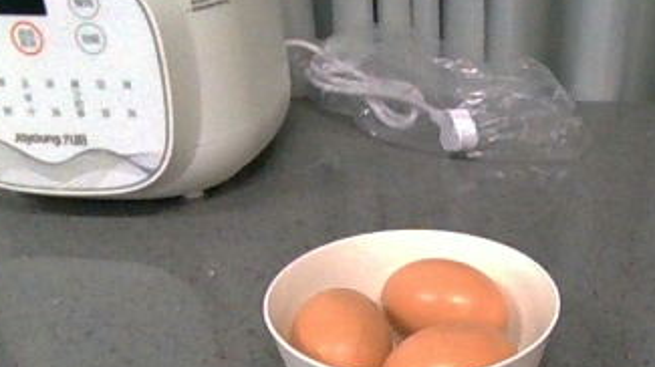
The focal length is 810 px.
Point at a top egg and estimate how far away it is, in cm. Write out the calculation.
Position in the image: (428, 293)
Edge pixels: (381, 299), (500, 292)
Size in pixels = √((500 − 381)² + (299 − 292)²) = 119 px
Actual size ≈ 5.3 cm
Depth = focal length × actual size ÷ size in pixels = 810 × 5.3 ÷ 119 = 36.1 cm
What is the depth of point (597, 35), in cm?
70.2
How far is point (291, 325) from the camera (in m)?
0.33
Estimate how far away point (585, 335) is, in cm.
39.2
